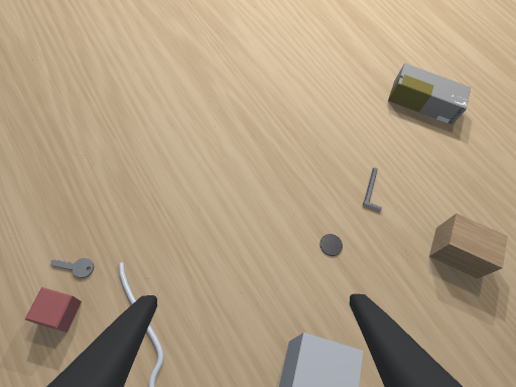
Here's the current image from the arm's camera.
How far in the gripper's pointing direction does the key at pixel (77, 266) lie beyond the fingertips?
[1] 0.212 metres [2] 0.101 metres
1
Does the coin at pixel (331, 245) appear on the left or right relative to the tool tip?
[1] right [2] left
1
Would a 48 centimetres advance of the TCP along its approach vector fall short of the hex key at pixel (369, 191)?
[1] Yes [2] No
2
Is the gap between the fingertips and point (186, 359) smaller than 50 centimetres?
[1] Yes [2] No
1
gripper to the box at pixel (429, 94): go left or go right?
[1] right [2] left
1
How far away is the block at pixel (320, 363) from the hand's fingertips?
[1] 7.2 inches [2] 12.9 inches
1
